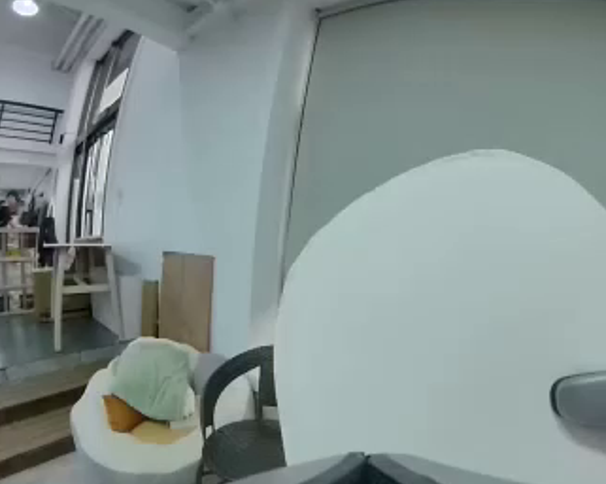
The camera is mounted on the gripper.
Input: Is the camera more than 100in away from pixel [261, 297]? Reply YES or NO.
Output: NO
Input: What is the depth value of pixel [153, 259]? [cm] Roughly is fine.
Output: approx. 222cm
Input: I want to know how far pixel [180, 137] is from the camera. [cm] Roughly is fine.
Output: approx. 214cm
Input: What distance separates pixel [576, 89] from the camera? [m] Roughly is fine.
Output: approx. 0.94m
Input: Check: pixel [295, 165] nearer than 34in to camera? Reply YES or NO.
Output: NO
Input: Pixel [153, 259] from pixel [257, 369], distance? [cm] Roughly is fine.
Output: approx. 131cm
